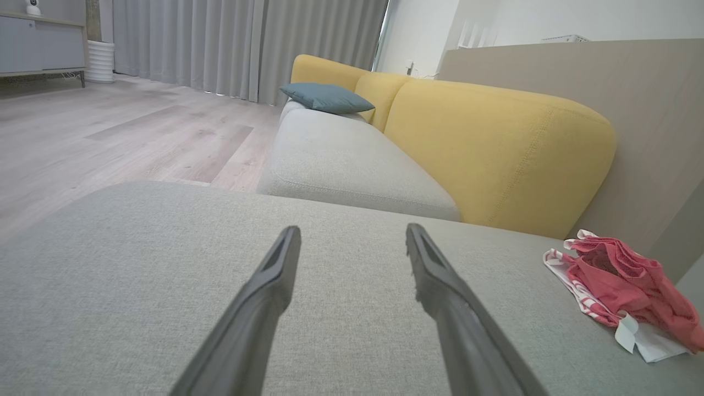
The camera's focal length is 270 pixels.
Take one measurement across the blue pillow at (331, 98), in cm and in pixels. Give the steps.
True span ≈ 65.5 cm
Edges: (280, 89), (374, 106)
Span in pixels = √((374 - 280)² + (106 - 89)²) = 96 px
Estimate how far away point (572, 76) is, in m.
0.877
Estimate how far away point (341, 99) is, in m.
1.713
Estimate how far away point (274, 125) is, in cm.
258.4
